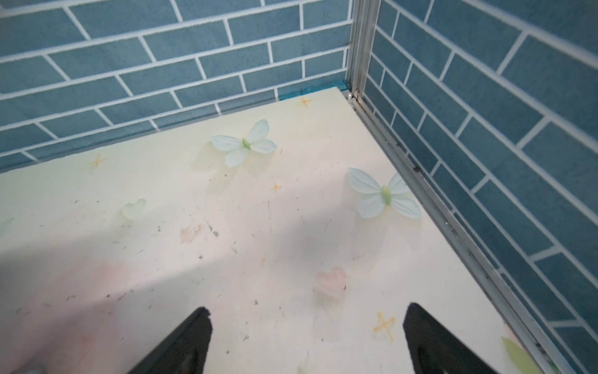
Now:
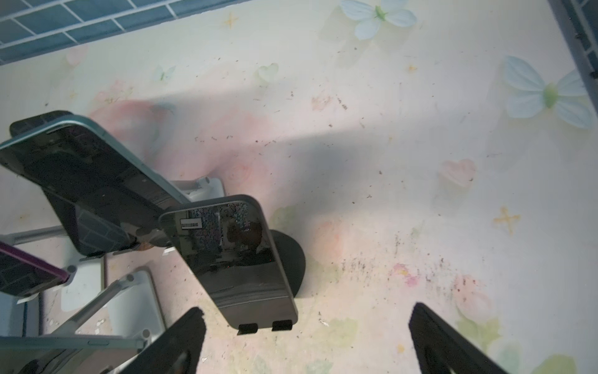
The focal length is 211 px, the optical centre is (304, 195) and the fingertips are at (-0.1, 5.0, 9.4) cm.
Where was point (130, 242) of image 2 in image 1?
out of view
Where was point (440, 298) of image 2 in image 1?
out of view
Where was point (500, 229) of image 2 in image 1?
[381, 339]
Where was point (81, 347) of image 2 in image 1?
out of view
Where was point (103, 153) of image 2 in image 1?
out of view
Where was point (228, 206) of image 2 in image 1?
out of view
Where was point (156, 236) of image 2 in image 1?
out of view
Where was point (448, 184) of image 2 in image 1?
[325, 298]
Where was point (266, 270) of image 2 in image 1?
out of view
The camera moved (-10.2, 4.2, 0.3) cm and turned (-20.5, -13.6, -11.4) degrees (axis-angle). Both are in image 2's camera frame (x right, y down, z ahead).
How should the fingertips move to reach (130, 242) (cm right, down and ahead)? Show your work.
Same point in image 1: out of view, so can't triangulate
Depth by eye ≈ 24.7 cm
Right of the camera ≈ -20.5 cm
Down from the camera ≈ 5.1 cm
Offset = (right, down, depth) - fingertips = (-20.5, 5.1, 24.7) - (-0.1, 5.0, 9.4) = (-20.4, 0.1, 15.3) cm
Between the fingers? no
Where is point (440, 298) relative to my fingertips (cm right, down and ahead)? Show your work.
Same point in image 1: out of view, so can't triangulate
Depth by eye ≈ 22.5 cm
Right of the camera ≈ 14.5 cm
Down from the camera ≈ 10.2 cm
Offset = (right, down, depth) - fingertips = (14.5, 10.2, 22.5) - (-0.1, 5.0, 9.4) = (14.6, 5.2, 13.1) cm
Between the fingers? no
